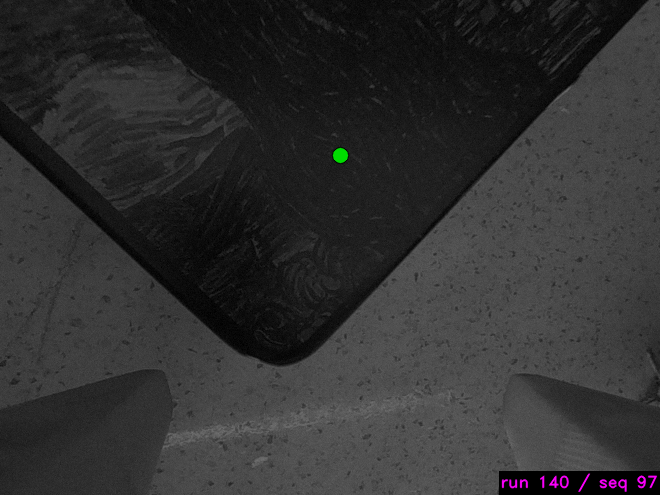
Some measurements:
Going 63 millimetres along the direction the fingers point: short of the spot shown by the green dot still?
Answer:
no
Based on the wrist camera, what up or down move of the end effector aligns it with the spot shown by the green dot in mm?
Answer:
48 millimetres up
